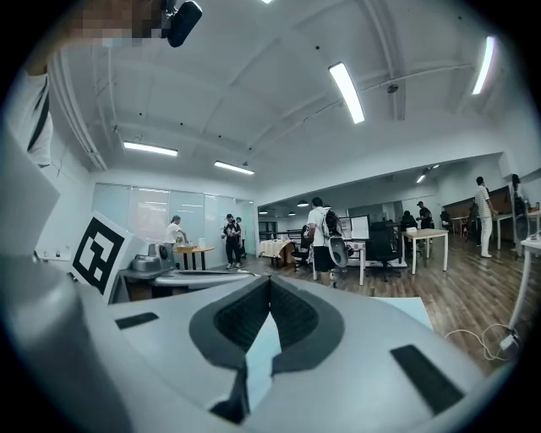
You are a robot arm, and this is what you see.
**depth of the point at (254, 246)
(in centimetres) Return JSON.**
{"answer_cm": 505}

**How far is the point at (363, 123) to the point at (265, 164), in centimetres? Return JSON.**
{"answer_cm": 346}

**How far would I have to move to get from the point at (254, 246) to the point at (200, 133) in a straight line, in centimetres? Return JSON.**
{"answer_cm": 429}

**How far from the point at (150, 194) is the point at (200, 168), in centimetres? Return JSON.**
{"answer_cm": 177}

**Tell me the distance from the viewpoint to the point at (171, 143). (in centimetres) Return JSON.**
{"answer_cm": 281}

